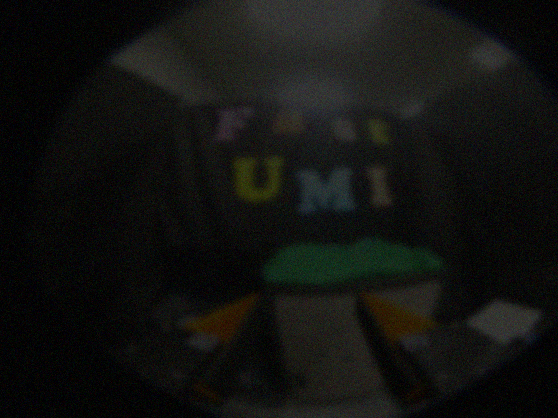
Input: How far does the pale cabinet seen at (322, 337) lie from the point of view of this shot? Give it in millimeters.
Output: 317
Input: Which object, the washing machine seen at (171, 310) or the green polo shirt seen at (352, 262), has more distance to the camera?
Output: washing machine
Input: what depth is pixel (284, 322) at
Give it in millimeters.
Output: 322
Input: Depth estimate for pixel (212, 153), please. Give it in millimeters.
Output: 1172
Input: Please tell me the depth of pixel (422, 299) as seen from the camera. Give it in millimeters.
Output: 274
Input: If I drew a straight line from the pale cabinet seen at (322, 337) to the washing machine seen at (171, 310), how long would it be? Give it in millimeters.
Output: 524
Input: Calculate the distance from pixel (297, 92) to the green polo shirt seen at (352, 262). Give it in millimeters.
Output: 2770
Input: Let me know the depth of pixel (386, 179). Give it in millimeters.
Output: 1113
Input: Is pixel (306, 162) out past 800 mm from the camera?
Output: Yes.
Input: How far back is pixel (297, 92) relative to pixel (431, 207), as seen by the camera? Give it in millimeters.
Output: 1373
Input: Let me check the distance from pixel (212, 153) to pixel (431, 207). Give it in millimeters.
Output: 1437
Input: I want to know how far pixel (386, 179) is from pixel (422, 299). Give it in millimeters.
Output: 1042
